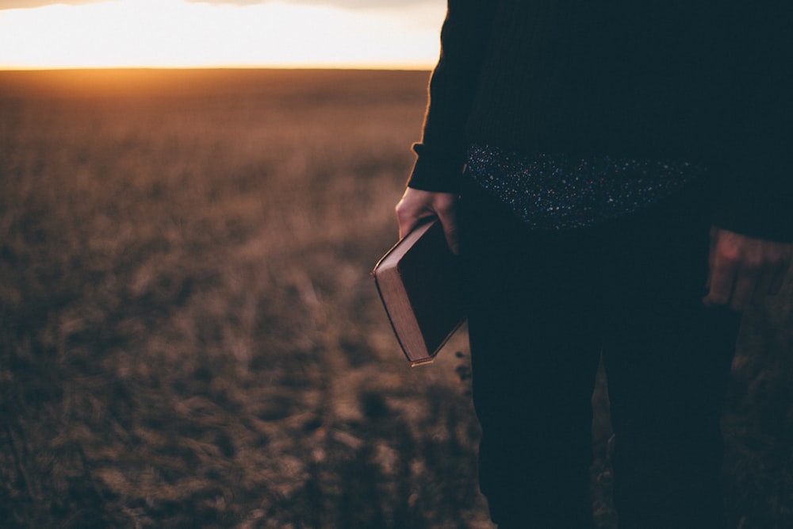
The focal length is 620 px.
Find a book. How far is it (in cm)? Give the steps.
Position in the image: (421, 292)
Opposite edges: (419, 225), (424, 362)
Size in the image = sqrt((424 - 419)^2 + (362 - 225)^2) = 137 px
Actual size ≈ 19.0 cm
Depth = focal length * actual size / size in the image = 620 * 19.0 / 137 = 86.0 cm
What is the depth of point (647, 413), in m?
0.762
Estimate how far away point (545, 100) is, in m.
0.693
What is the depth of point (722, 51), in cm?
63.7
